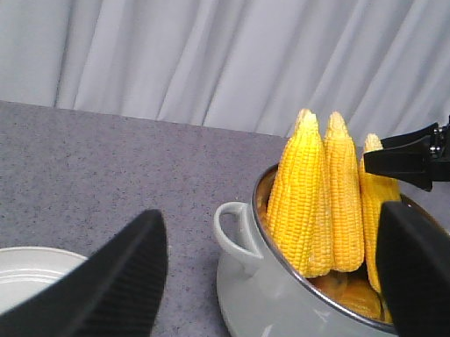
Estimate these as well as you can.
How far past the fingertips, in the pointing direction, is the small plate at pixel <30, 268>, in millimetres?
Estimated 236 mm.
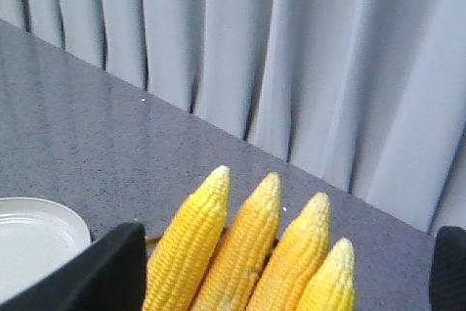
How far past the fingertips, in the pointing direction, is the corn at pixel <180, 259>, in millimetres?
Estimated 236 mm.
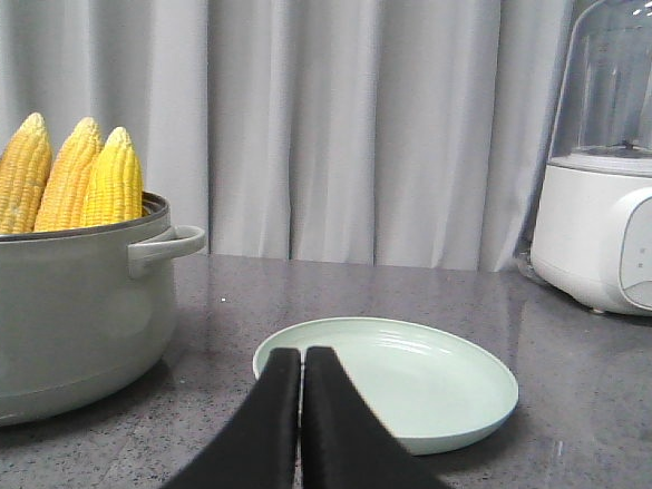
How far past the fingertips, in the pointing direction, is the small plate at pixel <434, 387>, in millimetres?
Estimated 269 mm.
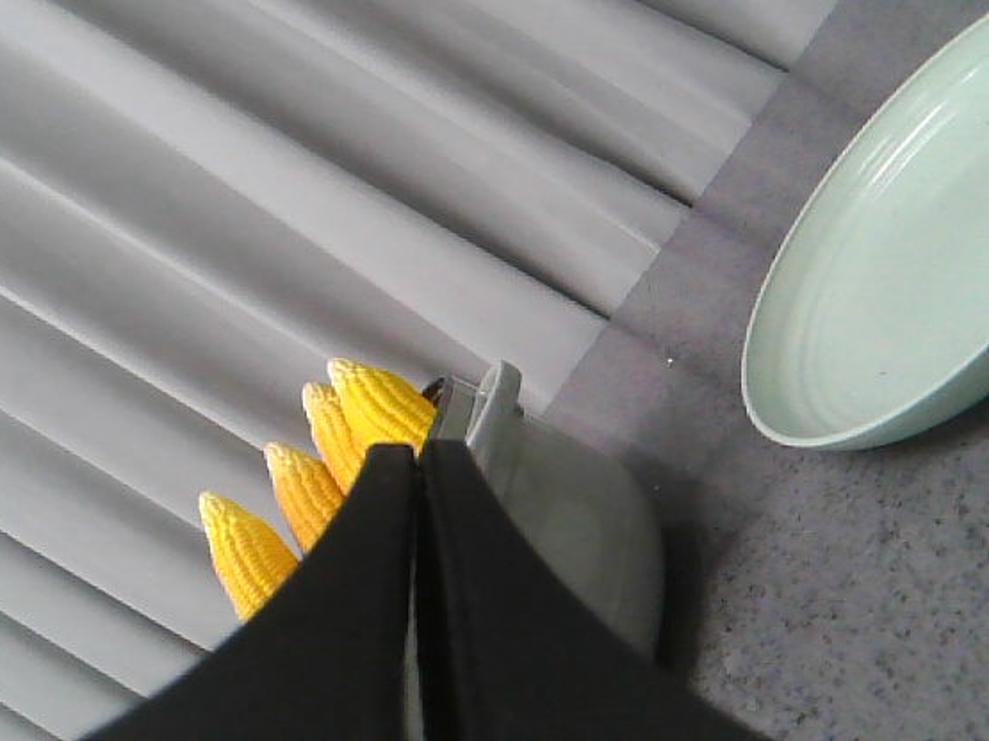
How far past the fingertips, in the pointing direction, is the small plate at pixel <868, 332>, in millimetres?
Estimated 219 mm.
